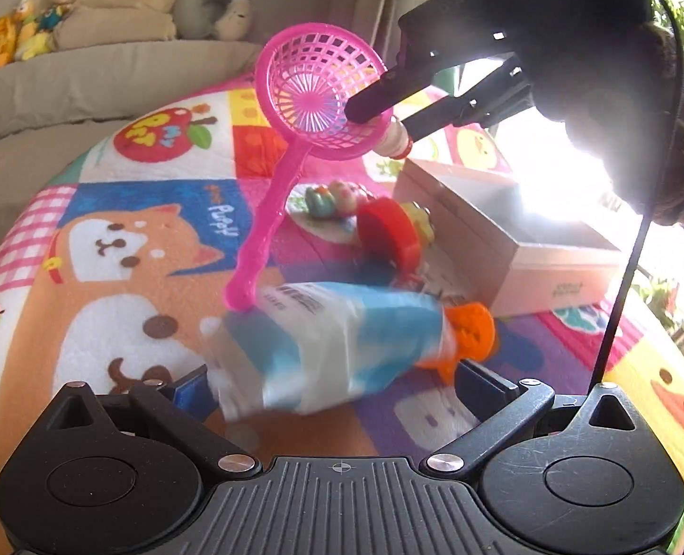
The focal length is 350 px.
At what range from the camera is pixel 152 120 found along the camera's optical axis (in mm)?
401

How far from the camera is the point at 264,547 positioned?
0.131 ft

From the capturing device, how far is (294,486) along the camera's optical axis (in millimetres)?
55

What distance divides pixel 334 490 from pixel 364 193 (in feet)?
1.061

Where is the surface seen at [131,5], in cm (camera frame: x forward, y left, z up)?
(77.7, 72.4, 93.6)

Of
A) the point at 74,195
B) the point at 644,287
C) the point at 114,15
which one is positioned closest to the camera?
the point at 74,195

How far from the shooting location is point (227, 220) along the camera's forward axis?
12.48 inches

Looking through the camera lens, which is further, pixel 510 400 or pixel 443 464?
pixel 510 400

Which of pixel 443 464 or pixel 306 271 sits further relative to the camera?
pixel 306 271

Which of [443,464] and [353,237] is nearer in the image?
[443,464]

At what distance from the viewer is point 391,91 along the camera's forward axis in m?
0.163

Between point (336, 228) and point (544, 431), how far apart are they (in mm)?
283

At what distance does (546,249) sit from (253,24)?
1321 millimetres

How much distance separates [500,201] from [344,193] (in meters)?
0.232

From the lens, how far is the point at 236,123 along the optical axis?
437 millimetres

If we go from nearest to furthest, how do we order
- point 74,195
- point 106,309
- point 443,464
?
point 443,464
point 106,309
point 74,195

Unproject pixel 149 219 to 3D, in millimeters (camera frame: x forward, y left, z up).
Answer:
(293, 179, 54)

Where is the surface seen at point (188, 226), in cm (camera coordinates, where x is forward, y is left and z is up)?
(29.5, 13.8, 4.6)

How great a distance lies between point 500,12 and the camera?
0.344ft

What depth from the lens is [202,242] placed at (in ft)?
0.912

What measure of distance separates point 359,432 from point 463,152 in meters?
0.610

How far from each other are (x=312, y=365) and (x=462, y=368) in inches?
2.33

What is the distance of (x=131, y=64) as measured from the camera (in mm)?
836
